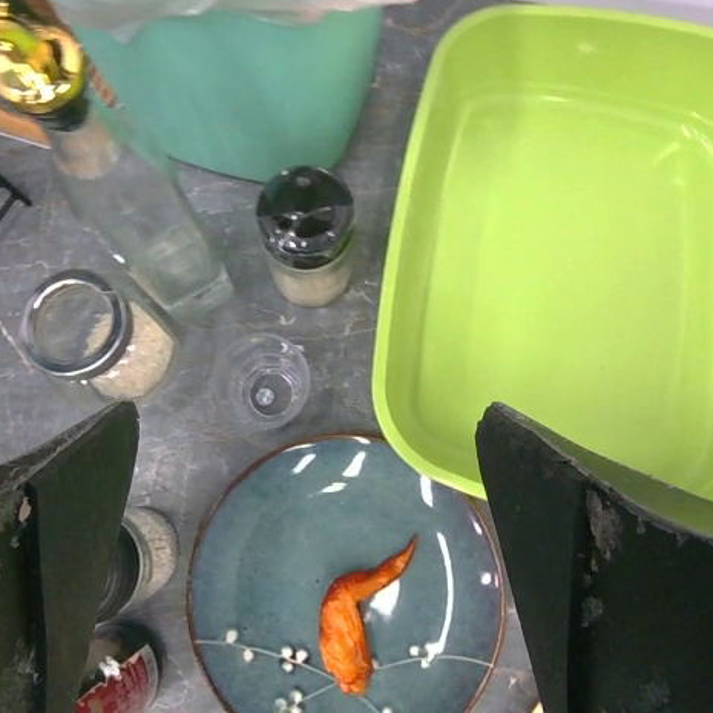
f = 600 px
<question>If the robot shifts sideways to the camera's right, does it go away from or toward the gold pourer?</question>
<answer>Away from.</answer>
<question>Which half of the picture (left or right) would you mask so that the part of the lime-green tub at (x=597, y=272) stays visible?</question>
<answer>Left.</answer>
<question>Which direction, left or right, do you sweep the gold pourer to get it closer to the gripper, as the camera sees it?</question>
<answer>Right.</answer>
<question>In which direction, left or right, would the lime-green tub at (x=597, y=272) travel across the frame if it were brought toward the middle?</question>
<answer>Left.</answer>
